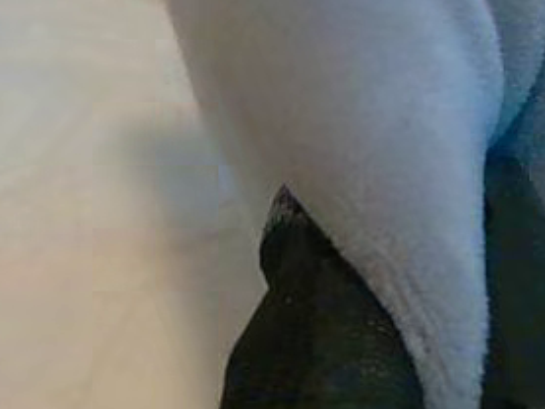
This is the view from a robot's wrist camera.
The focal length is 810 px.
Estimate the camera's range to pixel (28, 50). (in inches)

19.2 in

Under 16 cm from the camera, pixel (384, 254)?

yes

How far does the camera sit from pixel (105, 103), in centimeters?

44.5 cm

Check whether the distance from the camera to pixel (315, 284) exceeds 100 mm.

no

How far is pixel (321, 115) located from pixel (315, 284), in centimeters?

1.6 cm

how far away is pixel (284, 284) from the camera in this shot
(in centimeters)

6.9 cm

